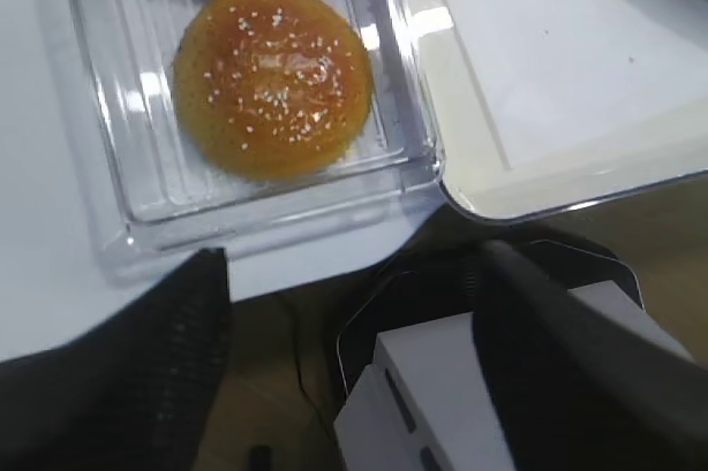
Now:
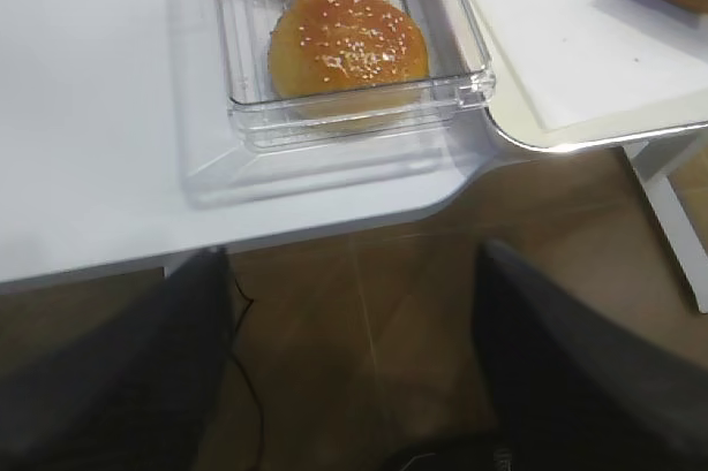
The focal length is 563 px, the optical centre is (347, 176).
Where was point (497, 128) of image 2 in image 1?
[448, 197]
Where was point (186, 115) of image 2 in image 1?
[88, 170]
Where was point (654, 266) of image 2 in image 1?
hidden
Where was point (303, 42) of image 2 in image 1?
[212, 96]
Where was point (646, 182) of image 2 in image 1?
out of view
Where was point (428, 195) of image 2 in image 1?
[371, 254]
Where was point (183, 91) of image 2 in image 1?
[79, 136]
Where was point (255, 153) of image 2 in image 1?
[175, 215]
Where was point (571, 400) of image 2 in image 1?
on the gripper
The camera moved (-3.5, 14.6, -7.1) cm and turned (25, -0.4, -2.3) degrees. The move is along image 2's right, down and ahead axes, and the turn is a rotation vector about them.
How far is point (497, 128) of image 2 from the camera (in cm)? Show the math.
In image 1: (448, 197)
Lens distortion: small
Without the rotation = (448, 197) rotated by (-25, 0.4, 2.3) degrees = (459, 470)
Shift in y = 470 − 128 = 342 px
Pixels from centre = 470 − 176 = 294 px
Depth = (focal length × move down − pixels from centre × move ahead) ÷ shift = (563 × 14.6 − 294 × (-7.1)) ÷ 342 = (8219.8 − (-2087.4)) ÷ 342 = 10307.2 ÷ 342 = 30.1 cm
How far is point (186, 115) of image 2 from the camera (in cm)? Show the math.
In image 1: (88, 170)
Lens distortion: small
Without the rotation = (88, 170) rotated by (-25, 0.4, 2.3) degrees = (64, 419)
Shift in y = 419 − 115 = 304 px
Pixels from centre = 419 − 176 = 243 px
Depth = (focal length × move down − pixels from centre × move ahead) ÷ shift = (563 × 14.6 − 243 × (-7.1)) ÷ 304 = (8219.8 − (-1725.3)) ÷ 304 = 9945.1 ÷ 304 = 32.7 cm
